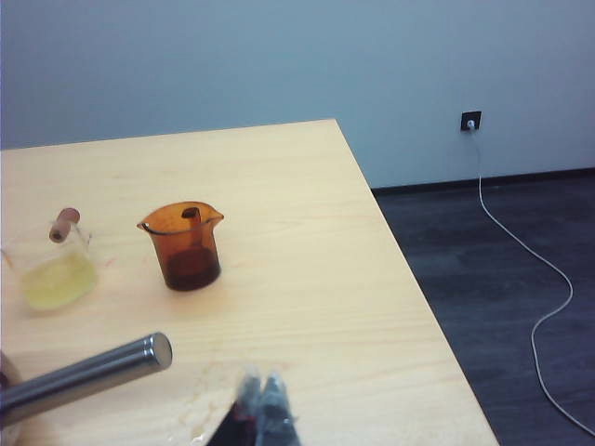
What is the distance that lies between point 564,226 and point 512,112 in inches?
22.89

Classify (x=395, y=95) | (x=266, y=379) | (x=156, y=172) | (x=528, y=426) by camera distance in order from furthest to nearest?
(x=395, y=95) → (x=528, y=426) → (x=156, y=172) → (x=266, y=379)

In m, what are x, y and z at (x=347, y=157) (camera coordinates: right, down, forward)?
(0.065, -0.094, 0.616)

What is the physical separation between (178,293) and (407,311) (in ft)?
0.638

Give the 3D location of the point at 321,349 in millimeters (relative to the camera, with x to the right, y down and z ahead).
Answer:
(13, 91, 301)

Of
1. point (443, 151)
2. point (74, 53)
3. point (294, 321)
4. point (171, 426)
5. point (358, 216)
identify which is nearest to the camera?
point (171, 426)

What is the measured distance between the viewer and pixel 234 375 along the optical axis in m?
0.286

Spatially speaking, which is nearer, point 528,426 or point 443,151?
point 528,426

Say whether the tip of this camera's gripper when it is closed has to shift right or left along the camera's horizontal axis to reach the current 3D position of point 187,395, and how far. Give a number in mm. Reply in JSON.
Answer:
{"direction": "left", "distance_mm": 66}

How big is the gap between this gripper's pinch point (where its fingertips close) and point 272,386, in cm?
19.4

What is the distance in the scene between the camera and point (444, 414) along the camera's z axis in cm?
25.0

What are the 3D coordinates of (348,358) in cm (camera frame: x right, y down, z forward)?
(3.1, 9.4, 29.2)

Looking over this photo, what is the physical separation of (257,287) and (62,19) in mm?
1712

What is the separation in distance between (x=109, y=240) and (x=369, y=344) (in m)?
0.307

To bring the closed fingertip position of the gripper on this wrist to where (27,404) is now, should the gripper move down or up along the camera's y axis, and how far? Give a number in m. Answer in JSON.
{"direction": "down", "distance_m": 0.052}

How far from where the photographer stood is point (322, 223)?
0.456 m

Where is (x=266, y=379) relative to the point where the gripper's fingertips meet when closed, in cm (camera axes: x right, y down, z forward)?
(-1.5, 6.8, 18.5)

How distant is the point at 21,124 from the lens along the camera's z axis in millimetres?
1781

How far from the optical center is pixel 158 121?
5.993 ft

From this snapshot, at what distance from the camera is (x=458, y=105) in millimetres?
1961

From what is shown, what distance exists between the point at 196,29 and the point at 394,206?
3.811ft

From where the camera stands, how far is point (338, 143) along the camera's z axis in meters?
0.671

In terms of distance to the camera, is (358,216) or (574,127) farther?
(574,127)

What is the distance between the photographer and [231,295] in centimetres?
36.1

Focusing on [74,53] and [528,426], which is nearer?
[528,426]

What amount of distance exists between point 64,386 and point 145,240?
0.857ft

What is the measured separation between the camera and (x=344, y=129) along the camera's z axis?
1.943 m
